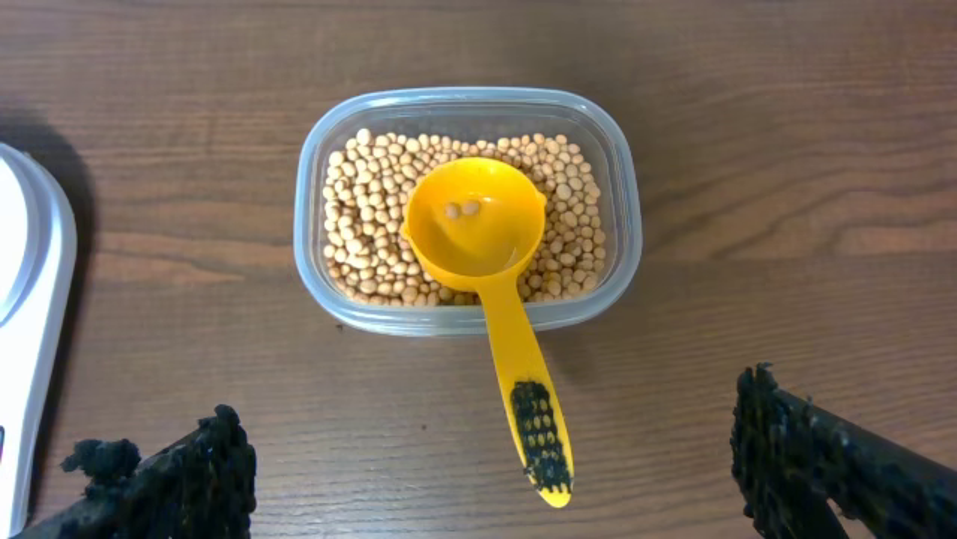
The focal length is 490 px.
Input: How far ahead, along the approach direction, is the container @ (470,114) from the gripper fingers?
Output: 7.4 in
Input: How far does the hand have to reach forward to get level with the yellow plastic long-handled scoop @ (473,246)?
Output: 6.3 in
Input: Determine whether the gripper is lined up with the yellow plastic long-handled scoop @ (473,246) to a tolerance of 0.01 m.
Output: nope
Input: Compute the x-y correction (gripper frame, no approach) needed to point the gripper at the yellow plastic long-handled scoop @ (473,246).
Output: left 0.1 in and down 0.9 in
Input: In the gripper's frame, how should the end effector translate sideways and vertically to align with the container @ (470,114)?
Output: left 0.1 in and up 1.5 in
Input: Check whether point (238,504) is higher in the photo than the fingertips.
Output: nope
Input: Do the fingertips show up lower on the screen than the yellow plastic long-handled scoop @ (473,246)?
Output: yep
